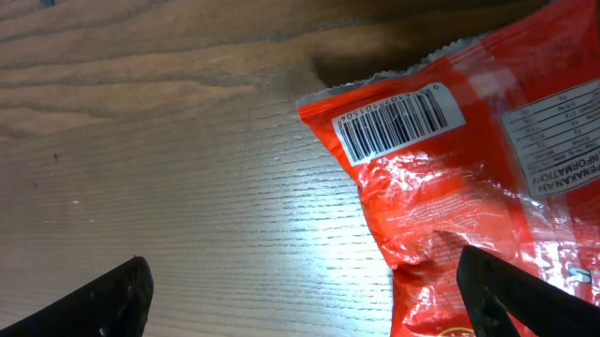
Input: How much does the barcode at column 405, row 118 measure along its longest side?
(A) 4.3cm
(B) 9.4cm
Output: (A) 4.3cm
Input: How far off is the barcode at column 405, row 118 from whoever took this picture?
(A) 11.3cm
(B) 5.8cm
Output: (A) 11.3cm
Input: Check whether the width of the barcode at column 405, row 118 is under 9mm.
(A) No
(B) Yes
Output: (A) No
